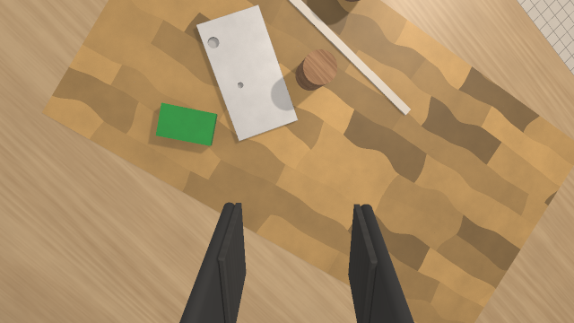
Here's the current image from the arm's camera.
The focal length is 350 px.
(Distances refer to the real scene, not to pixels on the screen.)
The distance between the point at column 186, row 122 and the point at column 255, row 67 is 11.2 cm.
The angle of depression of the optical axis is 81 deg.
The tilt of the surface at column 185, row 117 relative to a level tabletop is 0 deg.
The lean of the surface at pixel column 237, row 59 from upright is 90 deg.
